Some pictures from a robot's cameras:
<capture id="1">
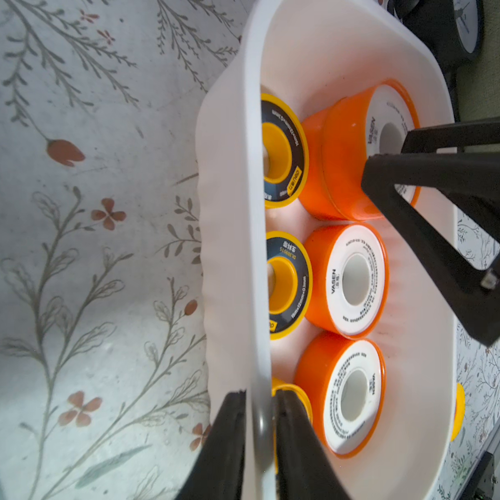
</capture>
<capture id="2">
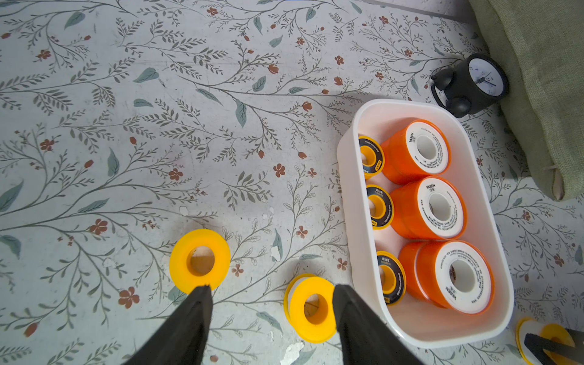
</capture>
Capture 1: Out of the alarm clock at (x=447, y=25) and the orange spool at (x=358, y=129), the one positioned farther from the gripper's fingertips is the alarm clock.
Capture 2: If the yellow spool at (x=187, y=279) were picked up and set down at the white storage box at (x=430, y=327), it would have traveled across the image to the right.
